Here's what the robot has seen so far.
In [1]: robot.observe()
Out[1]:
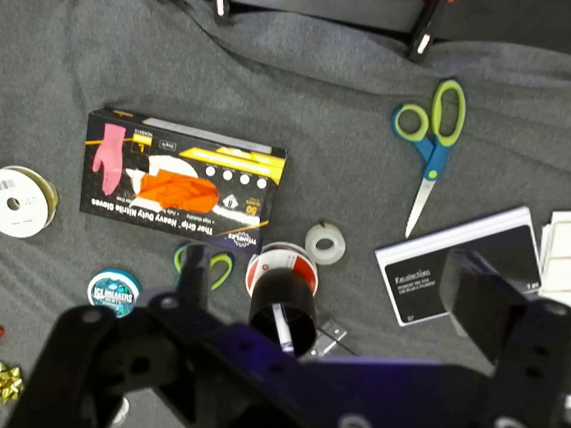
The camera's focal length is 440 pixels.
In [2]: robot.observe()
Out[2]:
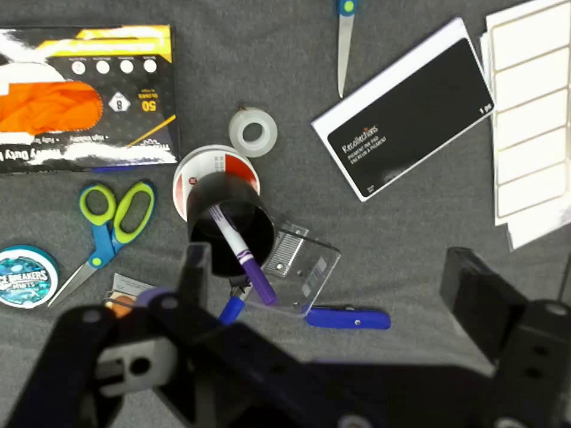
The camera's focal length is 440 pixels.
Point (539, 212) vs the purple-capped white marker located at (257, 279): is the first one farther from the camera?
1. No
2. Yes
2
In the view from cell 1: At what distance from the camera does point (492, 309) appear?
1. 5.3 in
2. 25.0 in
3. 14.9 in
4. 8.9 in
1
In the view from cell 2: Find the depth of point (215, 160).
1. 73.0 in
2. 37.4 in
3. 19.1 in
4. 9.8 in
3
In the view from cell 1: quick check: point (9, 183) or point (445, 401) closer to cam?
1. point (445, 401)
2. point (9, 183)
1
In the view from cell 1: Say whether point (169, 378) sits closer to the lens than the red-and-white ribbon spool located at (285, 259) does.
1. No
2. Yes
2
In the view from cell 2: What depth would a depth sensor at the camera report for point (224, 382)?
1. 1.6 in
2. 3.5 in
2
